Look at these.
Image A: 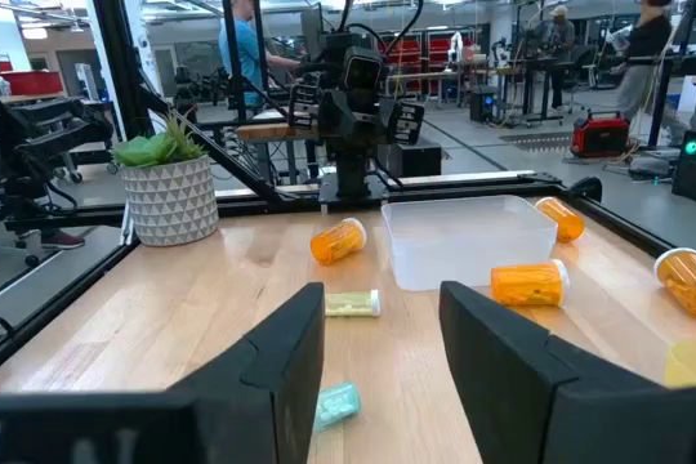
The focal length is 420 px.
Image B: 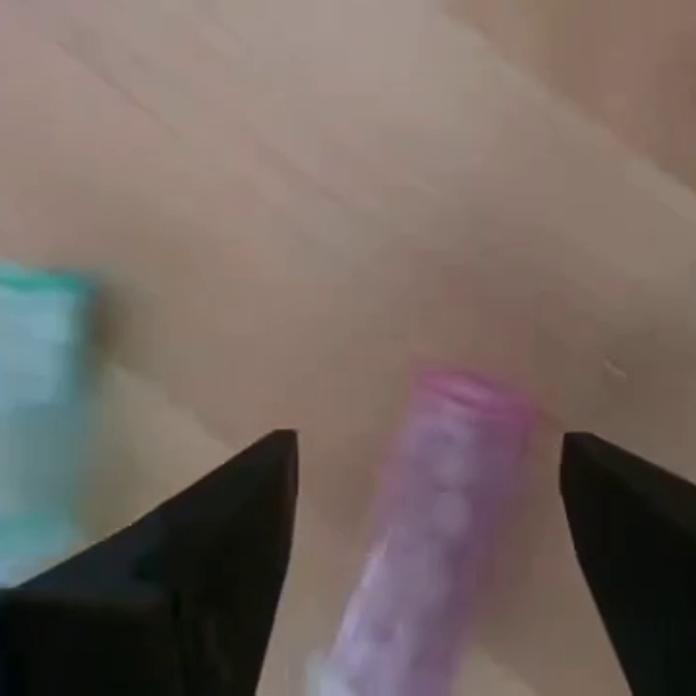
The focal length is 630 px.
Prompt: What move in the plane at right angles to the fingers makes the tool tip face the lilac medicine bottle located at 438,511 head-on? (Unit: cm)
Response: right 0.1 cm / down 1.4 cm

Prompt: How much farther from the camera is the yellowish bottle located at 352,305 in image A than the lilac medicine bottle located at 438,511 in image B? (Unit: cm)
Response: 30.9 cm

